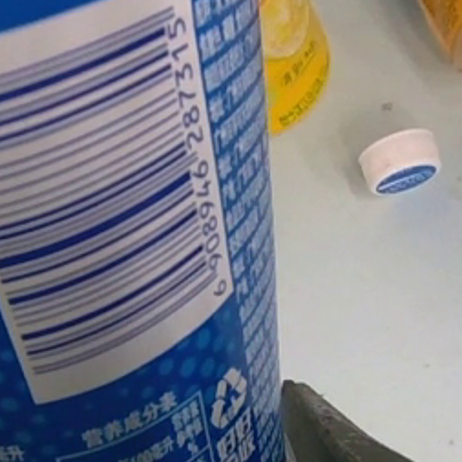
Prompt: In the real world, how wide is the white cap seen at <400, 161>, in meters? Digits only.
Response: 0.030

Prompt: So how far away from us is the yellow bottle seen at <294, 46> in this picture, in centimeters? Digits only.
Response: 29.0

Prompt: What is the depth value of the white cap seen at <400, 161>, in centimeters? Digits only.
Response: 28.7

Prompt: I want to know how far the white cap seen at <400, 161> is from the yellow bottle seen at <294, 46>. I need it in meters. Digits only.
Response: 0.064

